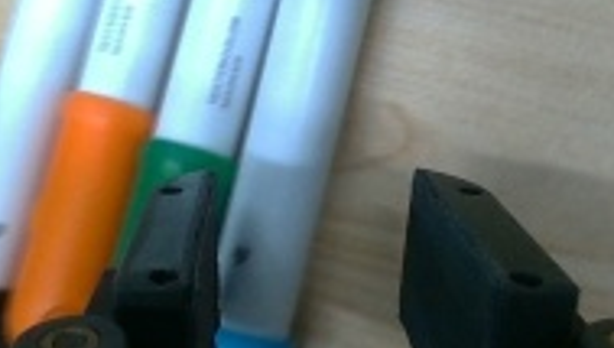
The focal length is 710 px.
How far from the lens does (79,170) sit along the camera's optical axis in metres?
0.118

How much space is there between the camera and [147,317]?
71 millimetres

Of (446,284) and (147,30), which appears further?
(147,30)

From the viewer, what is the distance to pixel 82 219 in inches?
4.61

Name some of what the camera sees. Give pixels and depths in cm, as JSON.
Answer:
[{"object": "green-capped marker", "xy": [206, 24], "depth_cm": 11.7}, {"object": "black-capped marker", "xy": [1, 138], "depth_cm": 12.3}, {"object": "orange-capped marker", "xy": [92, 154], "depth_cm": 11.8}, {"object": "blue-capped marker", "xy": [294, 138], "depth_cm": 11.3}]

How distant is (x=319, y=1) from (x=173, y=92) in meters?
0.028

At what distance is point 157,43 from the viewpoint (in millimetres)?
121

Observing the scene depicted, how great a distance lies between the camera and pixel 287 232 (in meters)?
0.111

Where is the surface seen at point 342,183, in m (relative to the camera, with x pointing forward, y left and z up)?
(0.124, -0.006, -0.002)

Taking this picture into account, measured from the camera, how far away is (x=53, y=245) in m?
0.117

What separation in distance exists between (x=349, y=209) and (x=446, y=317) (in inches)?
1.66

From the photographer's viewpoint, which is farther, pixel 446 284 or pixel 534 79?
pixel 534 79

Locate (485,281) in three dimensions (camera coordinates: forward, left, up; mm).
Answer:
(72, -18, -11)

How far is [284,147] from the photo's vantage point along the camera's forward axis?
113 mm

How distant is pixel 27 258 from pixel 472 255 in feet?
0.256

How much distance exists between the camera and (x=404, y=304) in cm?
11.5
